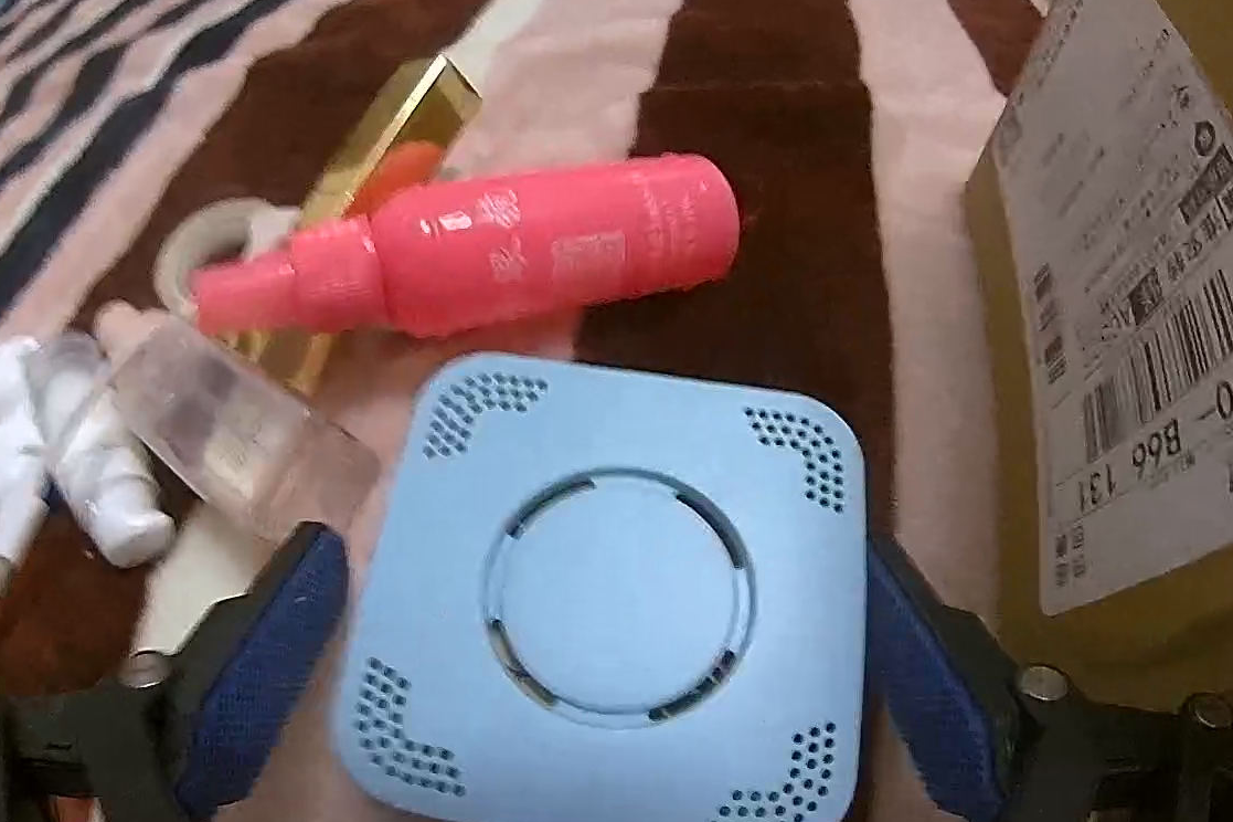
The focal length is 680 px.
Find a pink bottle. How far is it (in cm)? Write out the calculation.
Position in the image: (450, 259)
Endpoints: (456, 182), (475, 326)
Size in the image = √((475 - 456)² + (326 - 182)²) = 145 px
Physical size ≈ 3.1 cm
Depth = focal length · physical size / size in the image = 680 · 3.1 / 145 = 14.5 cm
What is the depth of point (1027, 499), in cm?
11.8
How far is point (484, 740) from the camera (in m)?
0.087
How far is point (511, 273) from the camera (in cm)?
13.7
